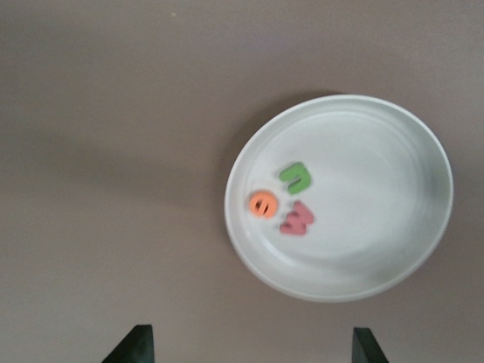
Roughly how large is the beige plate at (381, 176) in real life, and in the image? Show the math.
Actual span ≈ 20.1 cm
Opposite edges: (259, 278), (418, 119)
Span in the image = sqrt((418 - 259)^2 + (278 - 119)^2) = 225 px
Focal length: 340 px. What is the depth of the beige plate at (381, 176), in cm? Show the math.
Depth = focal length * actual span / span in the image = 340 * 20.1 / 225 = 30.4 cm
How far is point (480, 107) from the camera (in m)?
0.281
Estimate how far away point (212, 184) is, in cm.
31.3
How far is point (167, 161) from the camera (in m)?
0.304
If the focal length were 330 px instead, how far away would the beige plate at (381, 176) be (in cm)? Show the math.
Depth = focal length * actual span / span in the image = 330 * 20.1 / 225 = 29.5 cm
